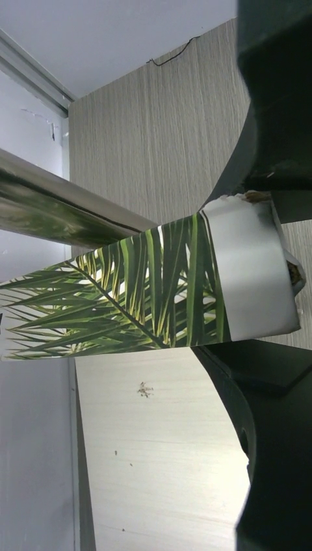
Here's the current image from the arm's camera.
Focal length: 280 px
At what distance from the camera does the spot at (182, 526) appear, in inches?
10.1
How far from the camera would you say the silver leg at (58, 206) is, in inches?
3.5
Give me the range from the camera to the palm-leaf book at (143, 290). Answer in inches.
3.7
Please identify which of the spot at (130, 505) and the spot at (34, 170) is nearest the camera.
spot at (34, 170)
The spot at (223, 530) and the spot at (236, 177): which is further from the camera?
spot at (223, 530)
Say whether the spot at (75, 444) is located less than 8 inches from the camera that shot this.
No
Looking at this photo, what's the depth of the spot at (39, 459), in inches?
14.7
